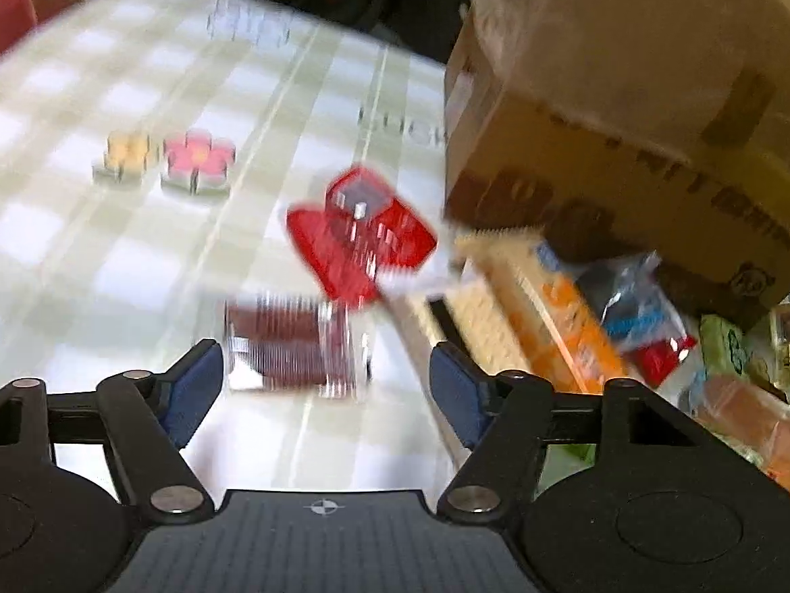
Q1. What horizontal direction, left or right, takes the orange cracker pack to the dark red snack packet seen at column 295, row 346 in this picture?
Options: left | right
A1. left

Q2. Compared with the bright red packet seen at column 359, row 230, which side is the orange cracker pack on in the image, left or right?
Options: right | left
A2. right

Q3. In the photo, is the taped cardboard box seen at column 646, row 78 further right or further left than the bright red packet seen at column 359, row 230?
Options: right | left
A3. right

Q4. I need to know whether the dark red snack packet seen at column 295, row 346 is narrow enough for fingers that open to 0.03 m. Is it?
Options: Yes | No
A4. No

